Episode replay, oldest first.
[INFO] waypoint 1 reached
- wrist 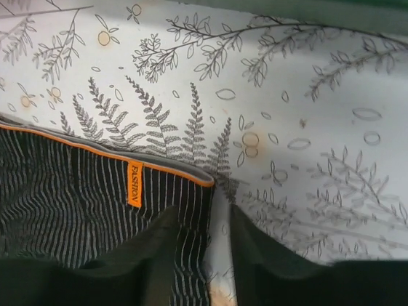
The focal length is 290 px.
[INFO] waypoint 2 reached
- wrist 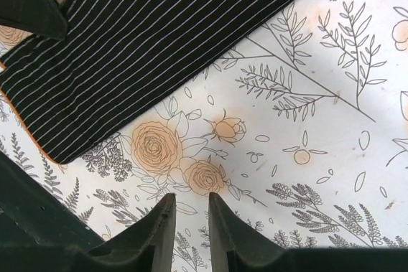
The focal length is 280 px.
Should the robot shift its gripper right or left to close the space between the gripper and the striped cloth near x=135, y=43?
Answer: Left
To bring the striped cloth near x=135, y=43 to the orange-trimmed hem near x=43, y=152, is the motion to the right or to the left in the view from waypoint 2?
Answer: Left
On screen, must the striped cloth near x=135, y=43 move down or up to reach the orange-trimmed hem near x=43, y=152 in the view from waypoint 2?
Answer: Down
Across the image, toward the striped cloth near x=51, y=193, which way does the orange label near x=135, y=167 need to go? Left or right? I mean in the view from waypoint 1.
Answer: Left
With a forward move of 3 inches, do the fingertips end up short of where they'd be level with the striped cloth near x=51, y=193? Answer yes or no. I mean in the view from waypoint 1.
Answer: No
